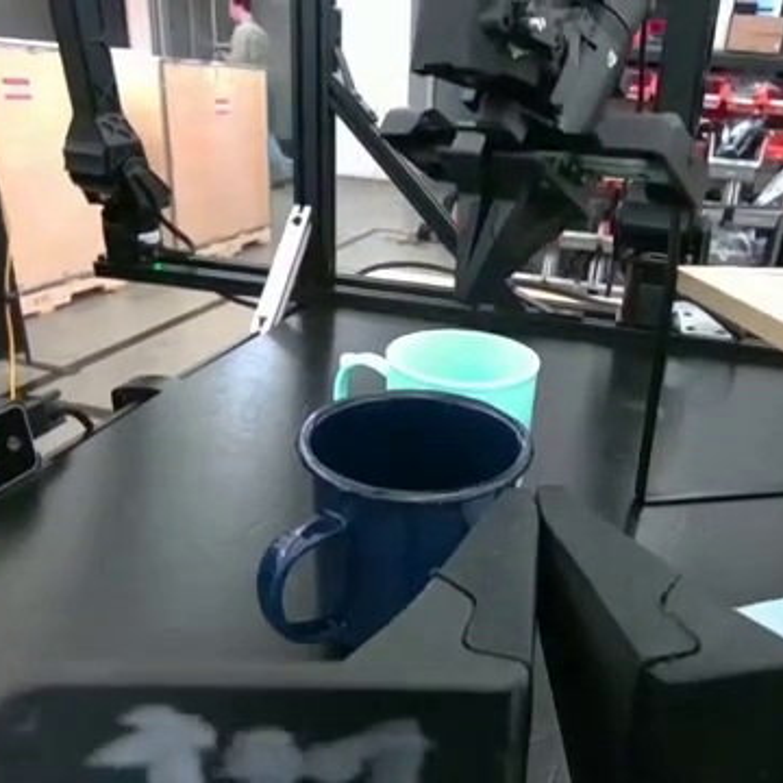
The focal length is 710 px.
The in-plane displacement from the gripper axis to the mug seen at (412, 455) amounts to 3.6cm to the left and 9.8cm down.
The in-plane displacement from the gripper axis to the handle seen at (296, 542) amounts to 7.5cm to the left and 9.5cm down.
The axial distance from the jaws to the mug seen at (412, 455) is 22.5cm.
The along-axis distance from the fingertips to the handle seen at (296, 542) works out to 14.0cm.
